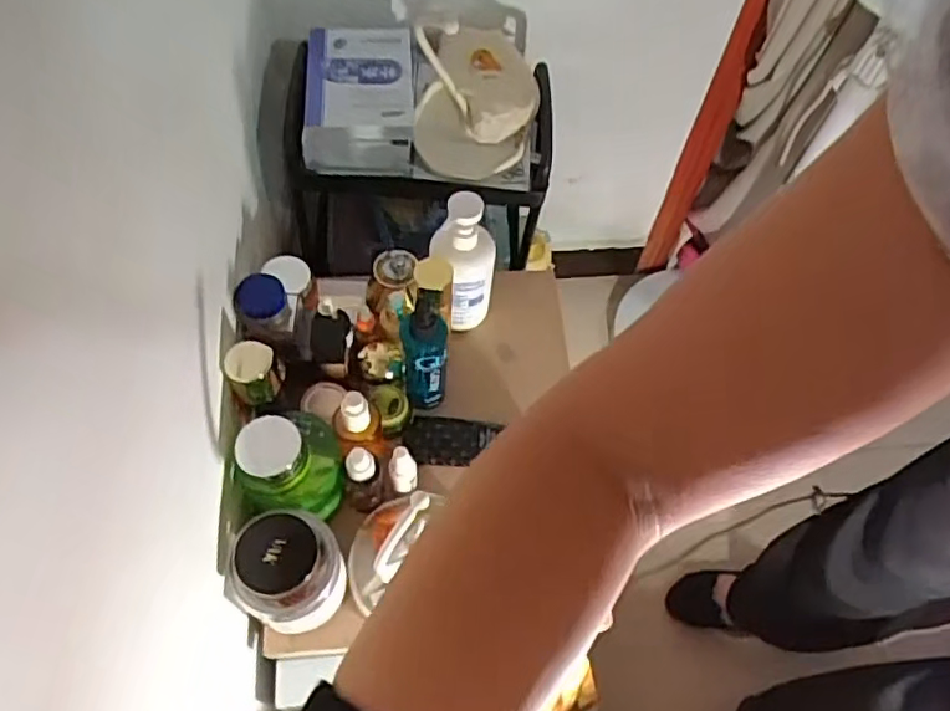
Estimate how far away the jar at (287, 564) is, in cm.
69.6
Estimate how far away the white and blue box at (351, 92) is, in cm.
92.7
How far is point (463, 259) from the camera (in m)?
0.792
